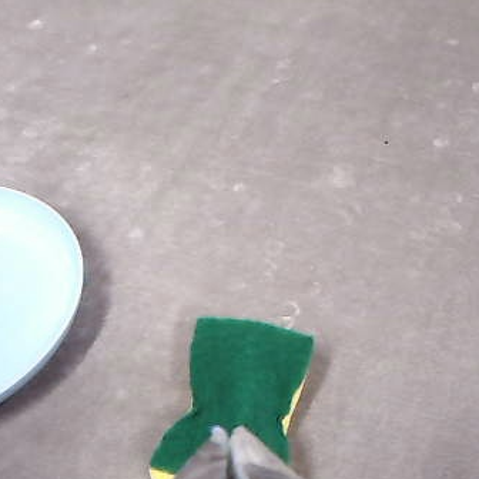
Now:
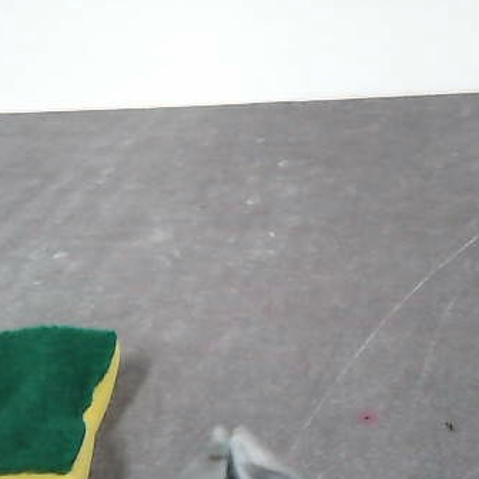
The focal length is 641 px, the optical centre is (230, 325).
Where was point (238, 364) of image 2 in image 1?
[418, 372]
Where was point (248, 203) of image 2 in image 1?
[436, 144]
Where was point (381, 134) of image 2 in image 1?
out of view
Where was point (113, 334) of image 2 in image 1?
[310, 337]
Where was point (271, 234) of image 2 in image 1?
[459, 198]
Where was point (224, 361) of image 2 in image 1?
[404, 366]
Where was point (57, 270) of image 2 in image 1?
[238, 209]
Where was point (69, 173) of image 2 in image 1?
[241, 61]
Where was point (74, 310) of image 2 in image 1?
[258, 268]
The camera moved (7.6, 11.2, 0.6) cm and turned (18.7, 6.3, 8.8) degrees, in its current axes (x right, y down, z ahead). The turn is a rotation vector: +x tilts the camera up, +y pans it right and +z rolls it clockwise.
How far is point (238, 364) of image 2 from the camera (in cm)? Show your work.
In image 1: (418, 372)
Lens distortion: small
Without the rotation = (418, 372) rotated by (-18.7, -6.3, -8.8) degrees = (376, 564)
Disparity in y = 564 − 364 = 200 px
Pixels from centre = 564 − 325 = 239 px
Depth = (focal length × move down − pixels from centre × move ahead) ÷ disparity = (641 × 11.2 − 239 × 0.6) ÷ 200 = (7179.2 − 143.4) ÷ 200 = 7035.8 ÷ 200 = 35.2 cm
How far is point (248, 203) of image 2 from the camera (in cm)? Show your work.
In image 1: (436, 144)
Lens distortion: small
Without the rotation = (436, 144) rotated by (-18.7, -6.3, -8.8) degrees = (341, 337)
Disparity in y = 337 − 203 = 134 px
Pixels from centre = 337 − 325 = 12 px
Depth = (focal length × move down − pixels from centre × move ahead) ÷ disparity = (641 × 11.2 − 12 × 0.6) ÷ 134 = (7179.2 − 7.2) ÷ 134 = 7172 ÷ 134 = 53.5 cm
